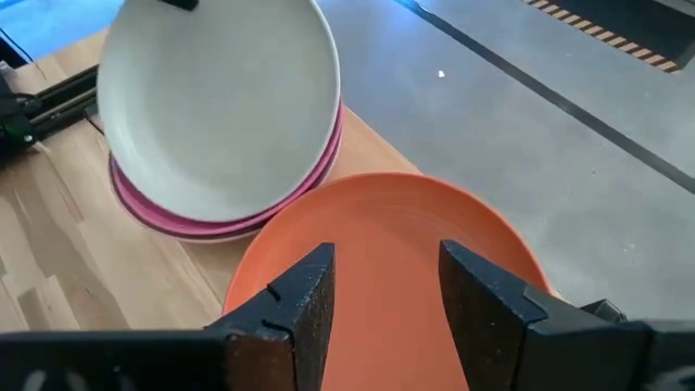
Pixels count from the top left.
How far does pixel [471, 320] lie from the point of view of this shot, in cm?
~8.1 centimetres.

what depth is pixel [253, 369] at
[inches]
~1.6 inches.

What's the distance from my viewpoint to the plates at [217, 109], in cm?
~31.0 centimetres.

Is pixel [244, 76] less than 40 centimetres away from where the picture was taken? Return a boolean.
True

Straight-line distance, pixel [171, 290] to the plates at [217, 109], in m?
~0.239 metres.

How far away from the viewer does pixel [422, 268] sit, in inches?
~9.4 inches.

